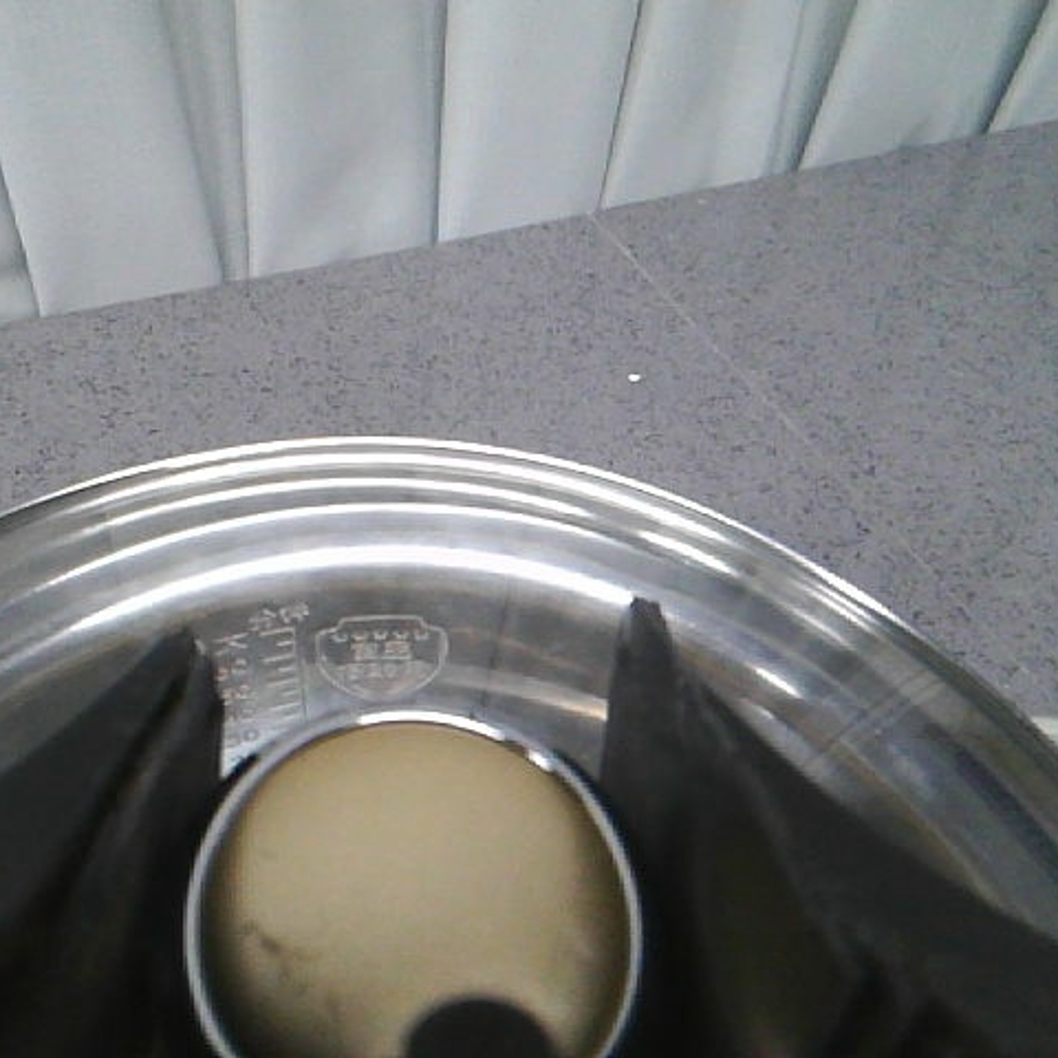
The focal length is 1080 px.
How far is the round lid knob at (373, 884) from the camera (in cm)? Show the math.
Actual size ≈ 3.9 cm
Edge pixels: (190, 884), (638, 884)
Apparent size = 638 - 190 = 448 px
Distance = focal length * actual size / apparent size = 1080 * 3.9 / 448 = 9.4 cm
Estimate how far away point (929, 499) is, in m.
0.419
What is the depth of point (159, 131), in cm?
43.8
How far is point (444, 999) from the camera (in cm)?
8.7
